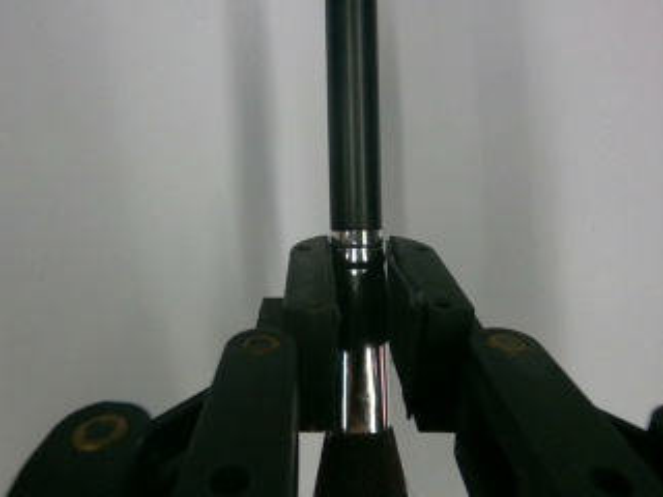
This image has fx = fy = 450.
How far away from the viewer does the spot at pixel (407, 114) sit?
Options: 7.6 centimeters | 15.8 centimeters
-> 15.8 centimeters
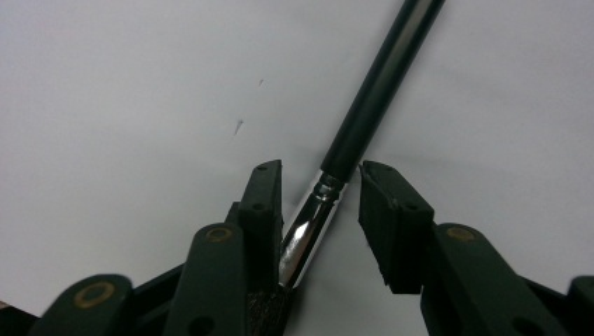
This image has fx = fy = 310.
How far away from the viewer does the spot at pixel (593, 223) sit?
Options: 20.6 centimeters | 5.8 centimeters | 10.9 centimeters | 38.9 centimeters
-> 10.9 centimeters
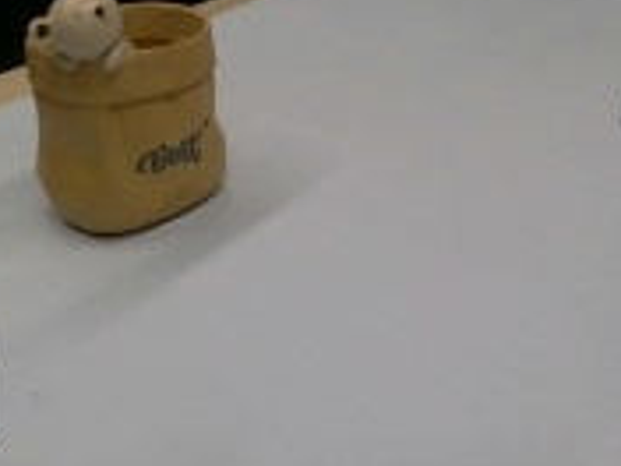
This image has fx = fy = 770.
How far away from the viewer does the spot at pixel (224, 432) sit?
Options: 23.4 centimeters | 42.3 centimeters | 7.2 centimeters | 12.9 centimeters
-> 23.4 centimeters
